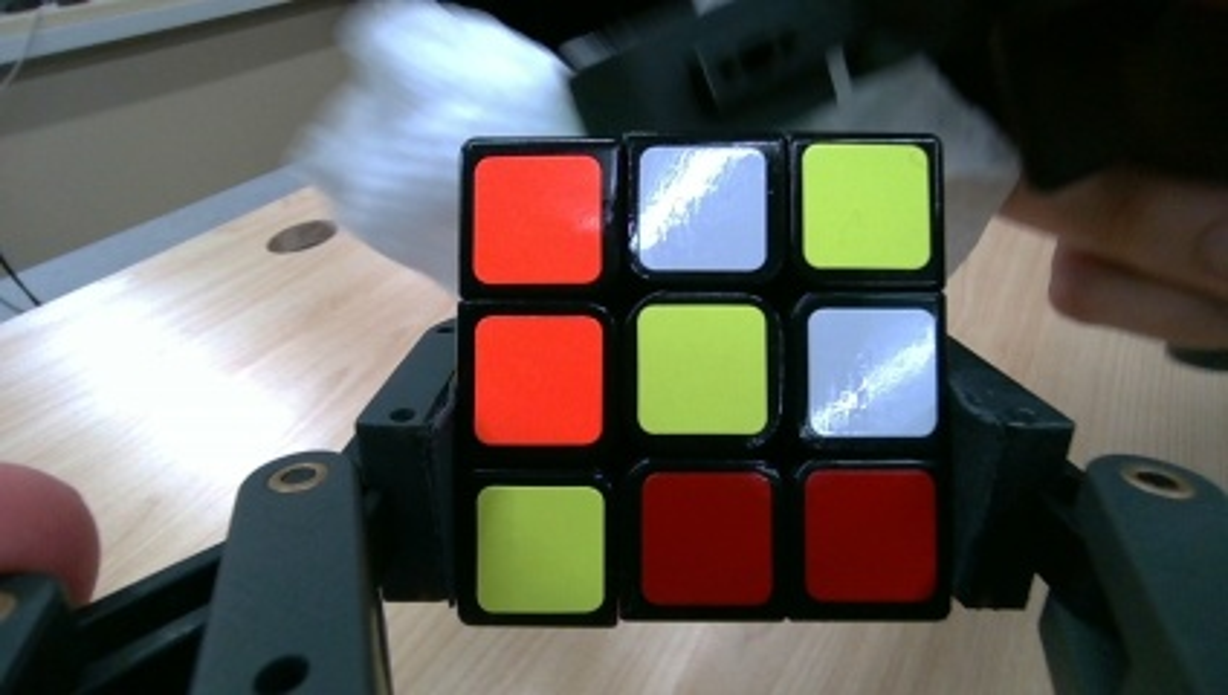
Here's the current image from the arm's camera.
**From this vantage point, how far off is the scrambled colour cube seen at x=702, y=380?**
7.7 centimetres.

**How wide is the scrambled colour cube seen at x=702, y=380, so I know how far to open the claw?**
6.0 centimetres.

